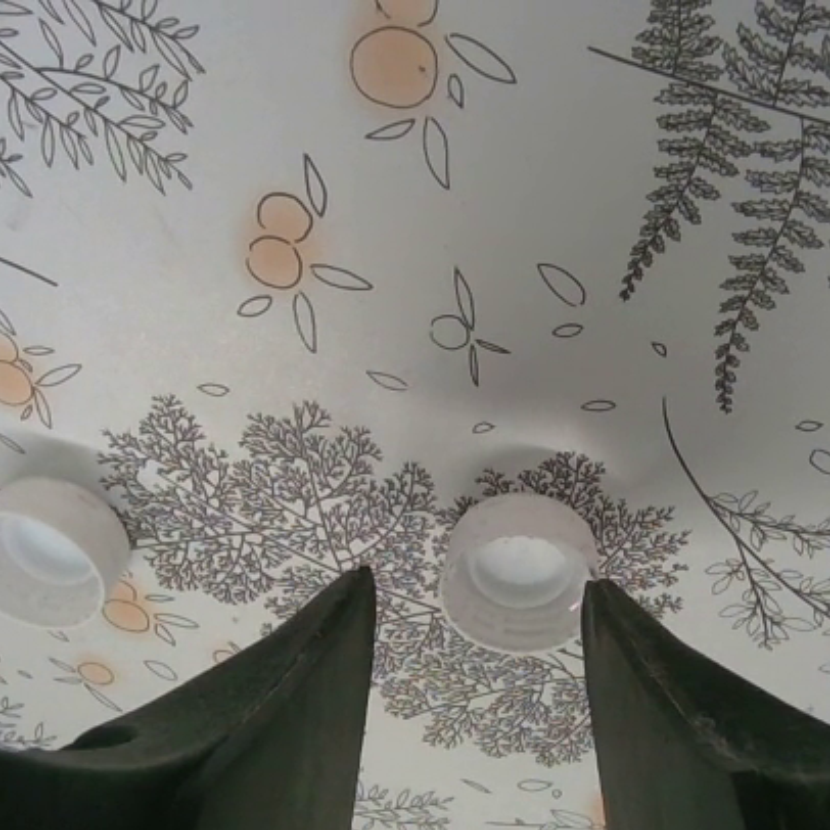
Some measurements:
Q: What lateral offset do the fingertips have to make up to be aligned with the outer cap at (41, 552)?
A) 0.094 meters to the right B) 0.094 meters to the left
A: B
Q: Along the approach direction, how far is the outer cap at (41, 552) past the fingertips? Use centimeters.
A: 1.8 centimeters
